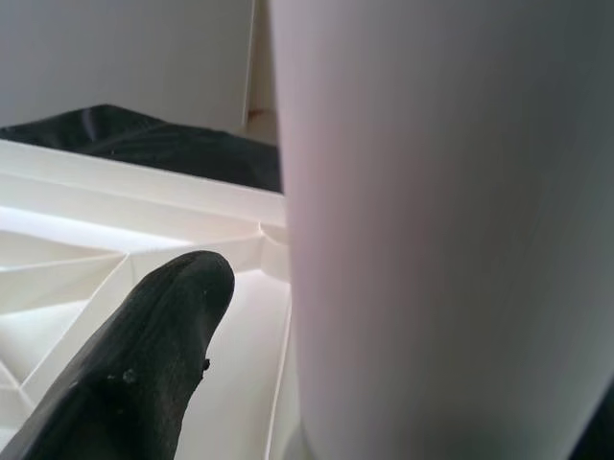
Out of the surface at x=176, y=440 and the surface at x=25, y=398, which one is the farther away?
Answer:
the surface at x=25, y=398
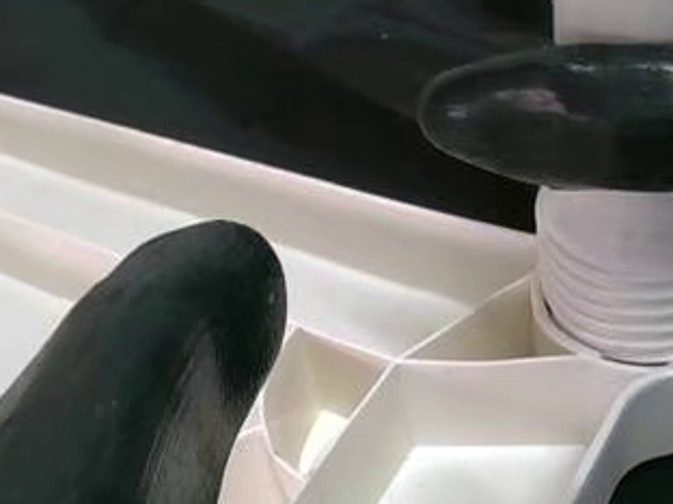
Out of the surface at x=100, y=406 and the surface at x=216, y=201, which one is the farther away?
Answer:
the surface at x=216, y=201
